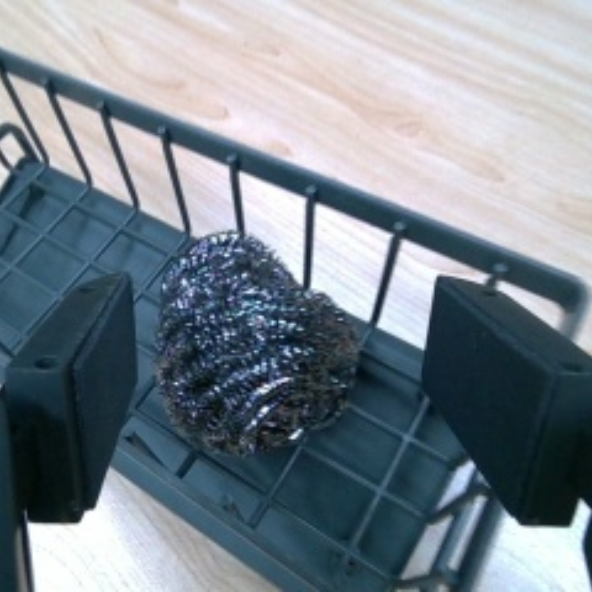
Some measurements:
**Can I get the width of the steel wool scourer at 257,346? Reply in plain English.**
For the steel wool scourer at 257,346, the width is 2.4 in.

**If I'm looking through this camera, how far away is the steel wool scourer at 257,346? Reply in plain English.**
The steel wool scourer at 257,346 is at a depth of 5.3 in.

